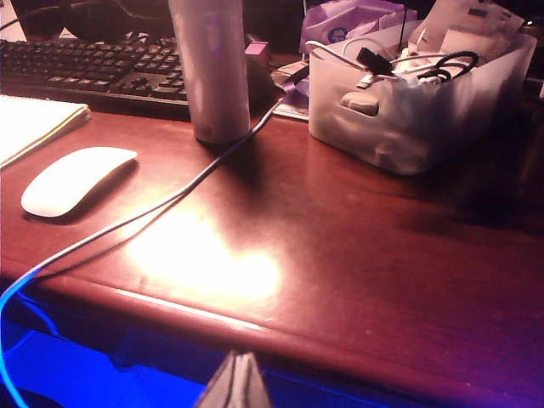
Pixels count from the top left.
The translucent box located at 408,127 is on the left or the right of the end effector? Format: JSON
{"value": "right"}
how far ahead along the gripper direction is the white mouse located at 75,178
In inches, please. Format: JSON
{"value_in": 10.1}
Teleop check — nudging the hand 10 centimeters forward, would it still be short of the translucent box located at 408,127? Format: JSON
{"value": true}
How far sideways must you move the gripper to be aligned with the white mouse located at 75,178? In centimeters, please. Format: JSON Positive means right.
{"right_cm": -18.1}
